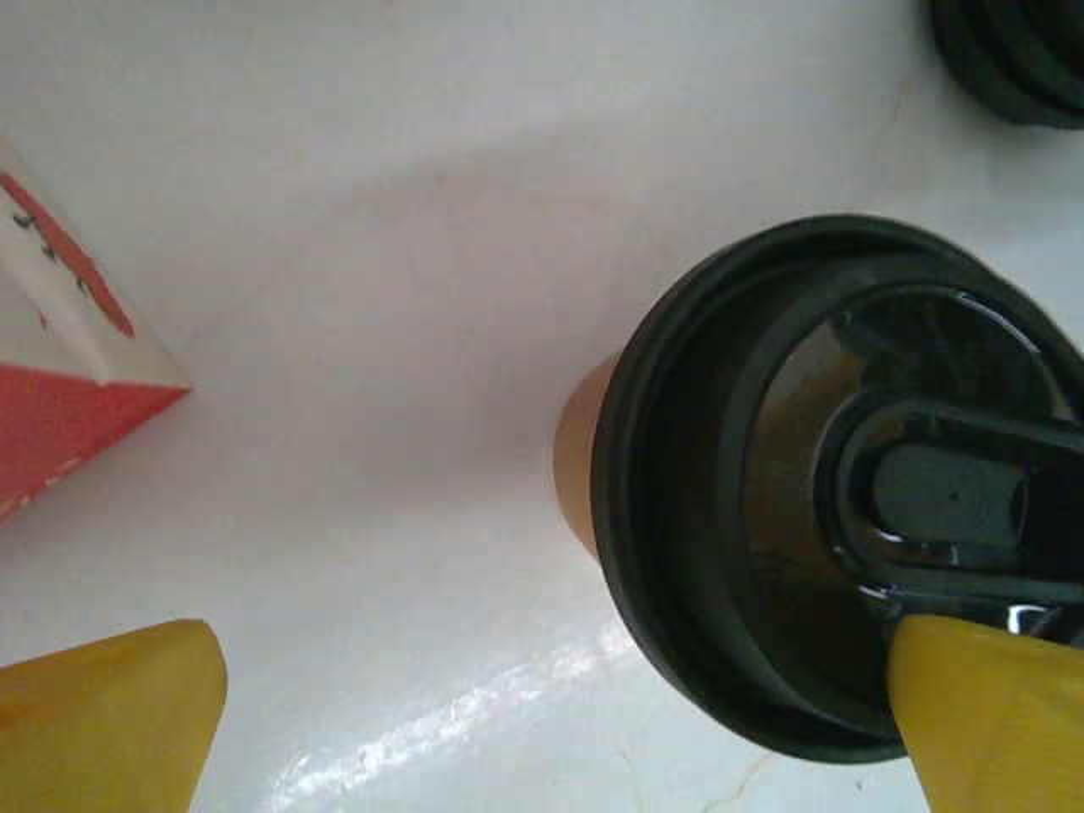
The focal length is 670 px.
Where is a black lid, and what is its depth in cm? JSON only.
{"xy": [747, 427], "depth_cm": 8.9}
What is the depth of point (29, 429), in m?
0.10
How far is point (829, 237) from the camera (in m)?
0.11
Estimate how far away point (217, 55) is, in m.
0.17
